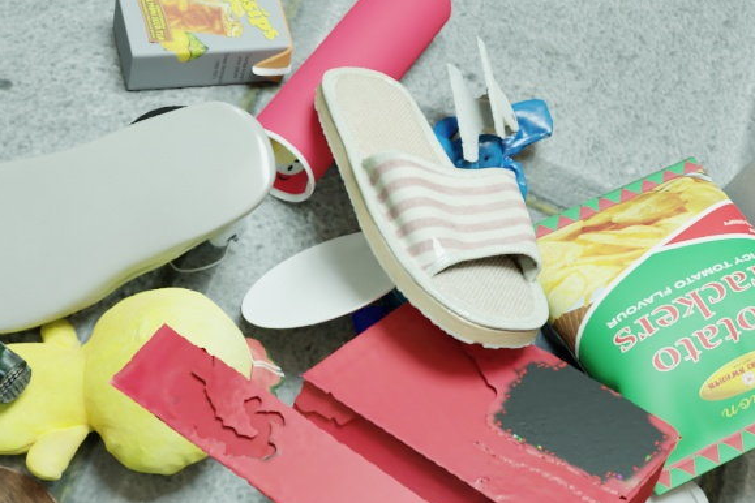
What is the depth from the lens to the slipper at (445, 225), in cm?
80.5
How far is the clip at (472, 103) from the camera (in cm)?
92.1
